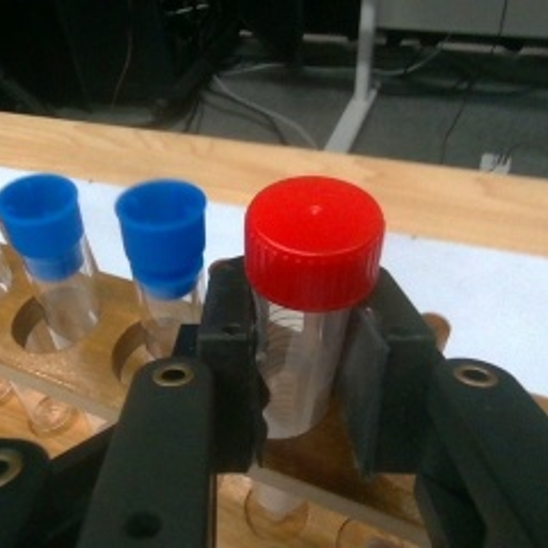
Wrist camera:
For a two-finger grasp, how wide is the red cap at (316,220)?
Roughly 0.7 inches.
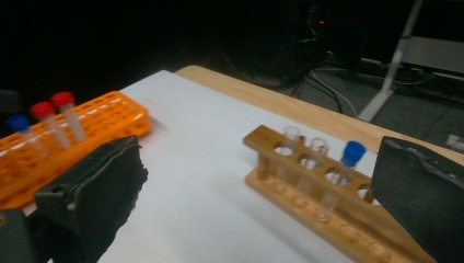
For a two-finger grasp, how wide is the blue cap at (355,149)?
Roughly 0.5 inches.
